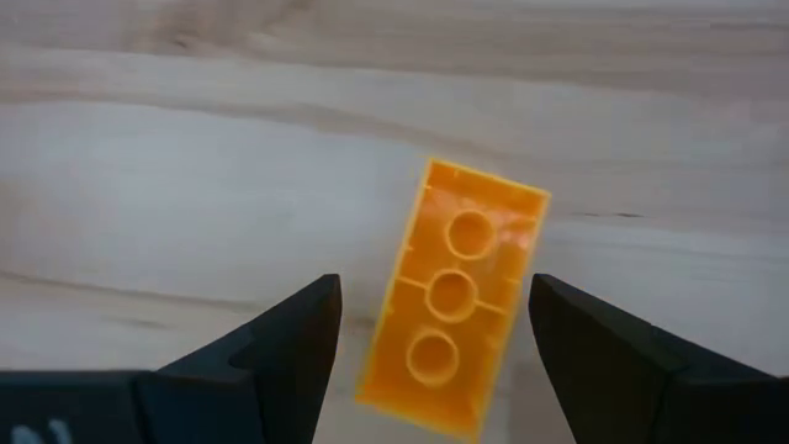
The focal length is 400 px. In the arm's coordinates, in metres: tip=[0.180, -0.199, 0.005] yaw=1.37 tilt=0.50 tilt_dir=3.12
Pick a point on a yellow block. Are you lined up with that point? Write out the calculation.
Yellow block: at (453, 294)
Going straight down, the gripper lands at: (438, 292)
Offset right in the image ≈ 0.004 m
Offset up in the image ≈ 0.000 m
Image right, in the arm's axes = (cos(yaw), sin(yaw)) = (cos(1.37), sin(1.37)) = (0.199, 0.980)
Image up, in the arm's axes = (-sin(yaw), cos(yaw)) = (-0.980, 0.199)
Move = offset right * image right + offset up * image up = 0.004 * (0.199, 0.980) + 0.000 * (-0.980, 0.199) = (0.001, 0.004) m
New position = tip + move = (0.180, -0.199) + (0.001, 0.004) = (0.181, -0.195) m
Length of the move = sqrt(0.001^2 + 0.004^2) = 0.004 m
Lined up (within 0.02 m)? 0.004 < 0.02, so yes
